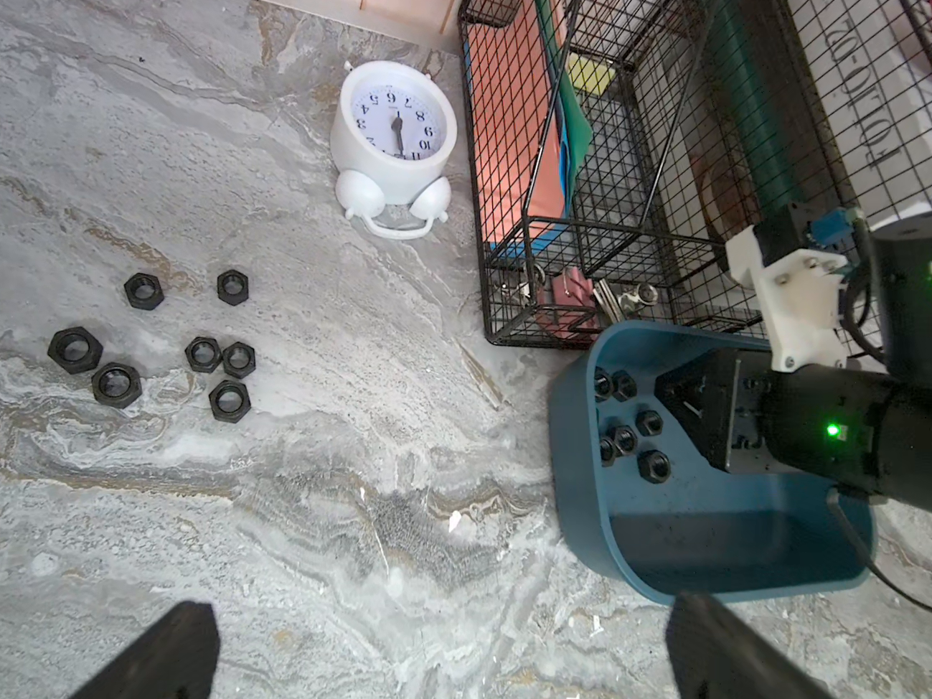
- Tell me whether the dark teal storage box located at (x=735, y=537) is left or right of the end effector.
- Right
- How far laterally do the gripper fingers have to travel to be aligned with the white alarm clock? No need to be exact.
- Left: 3 centimetres
- How far ahead along the tool axis is the dark teal storage box from the TCP? No need to be exact.
- About 21 centimetres
- Is the white alarm clock still farther away than 60 centimetres along the line the tool tip is pointing?
- No
- Which vertical adjustment, up or down in the camera picture, aims the jaws straight at the white alarm clock?
- Up
